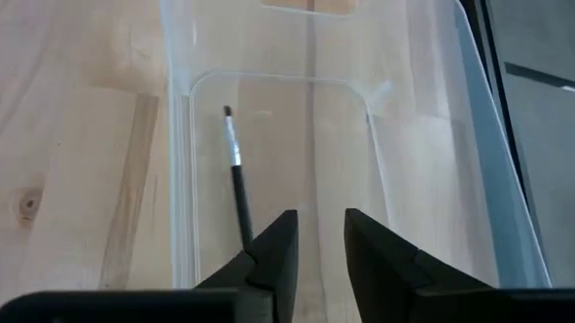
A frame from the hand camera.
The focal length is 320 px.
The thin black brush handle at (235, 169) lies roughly 0.088 meters from the fingertips.
